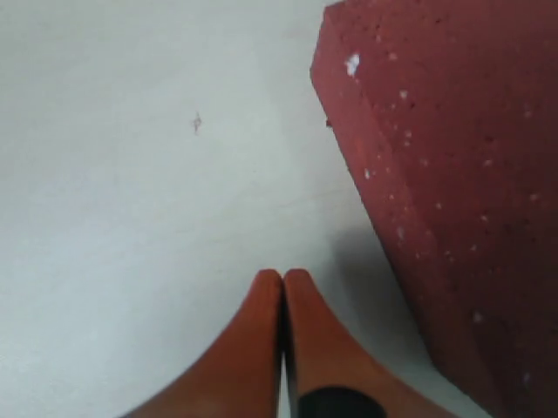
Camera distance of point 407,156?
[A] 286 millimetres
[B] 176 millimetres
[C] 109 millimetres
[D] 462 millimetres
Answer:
C
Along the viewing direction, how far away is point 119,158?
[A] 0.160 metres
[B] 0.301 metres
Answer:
A
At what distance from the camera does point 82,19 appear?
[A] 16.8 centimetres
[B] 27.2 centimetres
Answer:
A
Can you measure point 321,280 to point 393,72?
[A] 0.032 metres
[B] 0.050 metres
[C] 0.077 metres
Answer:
C
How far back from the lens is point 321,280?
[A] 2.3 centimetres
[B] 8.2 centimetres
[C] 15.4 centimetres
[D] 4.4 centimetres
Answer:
C
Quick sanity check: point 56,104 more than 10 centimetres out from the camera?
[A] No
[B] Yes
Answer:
B
